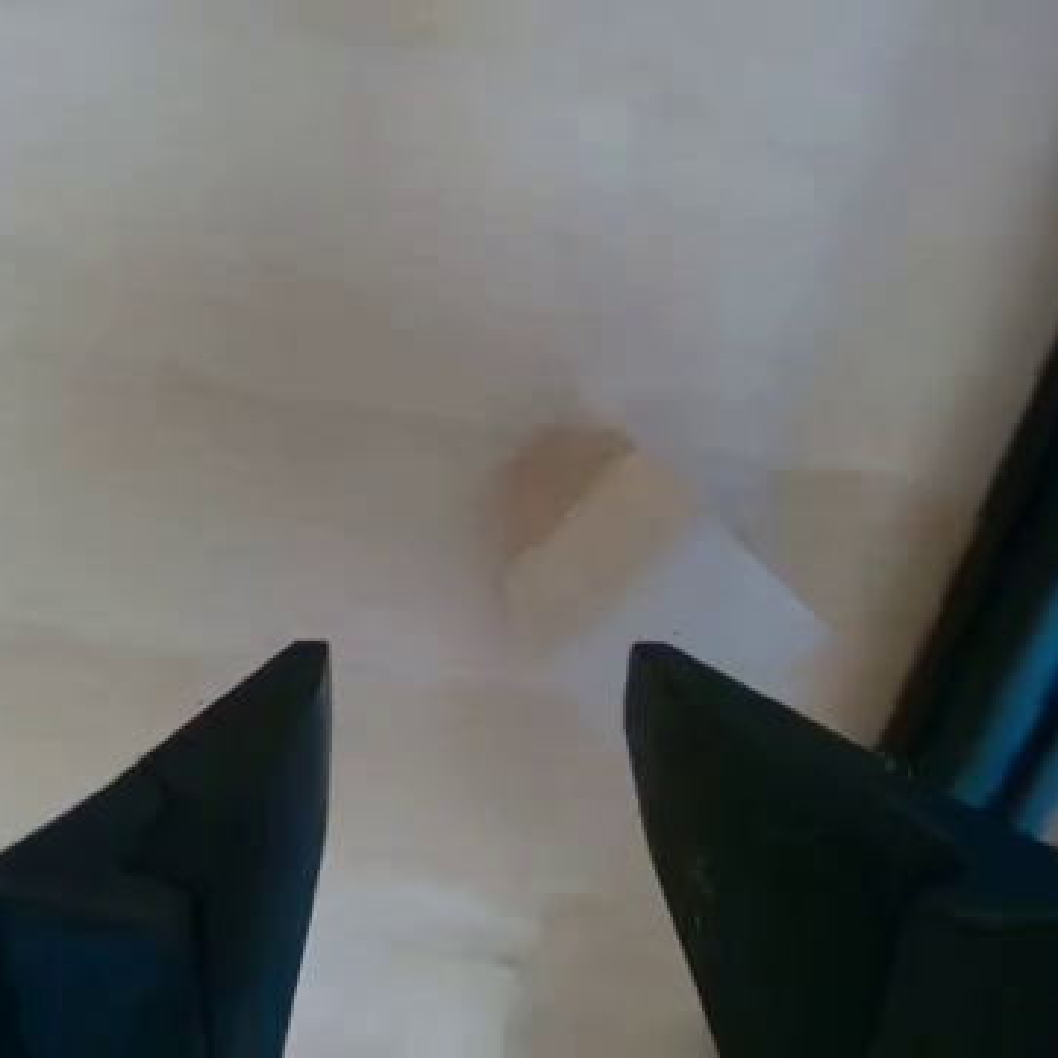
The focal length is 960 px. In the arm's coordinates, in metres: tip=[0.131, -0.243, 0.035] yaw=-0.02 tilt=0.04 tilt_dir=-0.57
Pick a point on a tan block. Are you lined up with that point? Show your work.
Tan block: at (598, 512)
Spot straight below the gripper: (452, 553)
Gap right in the picture ≈ 0.022 m
Gap up in the picture ≈ 0.007 m
Picture right, in the arm's axes = (cos(yaw), sin(yaw)) = (cos(-0.02), sin(-0.02)) = (1.000, -0.020)
Picture up, in the arm's axes = (-sin(yaw), cos(yaw)) = (0.020, 1.000)
Move = gap right × picture right + gap up × picture up = 0.022 × (1.000, -0.020) + 0.007 × (0.020, 1.000) = (0.022, 0.007) m
Goal = tip + move = (0.131, -0.243) + (0.022, 0.007) = (0.153, -0.236) m
Length of the move = √(0.022² + 0.007²) = 0.023 m
Lined up (within 0.02 m)? 0.023 ≥ 0.02, so no
